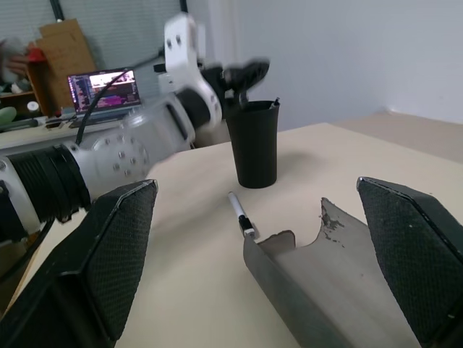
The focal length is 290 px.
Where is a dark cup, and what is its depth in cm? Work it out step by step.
Pixel: (261, 152)
Opposite edges: (231, 144), (276, 144)
Span in pixels = 276 - 231 = 45 px
Physical span ~ 6.7 cm
Depth = focal length * physical span / span in pixels = 290 * 6.7 / 45 = 43.2 cm
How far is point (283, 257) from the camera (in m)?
0.273
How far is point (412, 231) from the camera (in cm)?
7.0
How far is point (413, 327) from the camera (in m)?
0.070
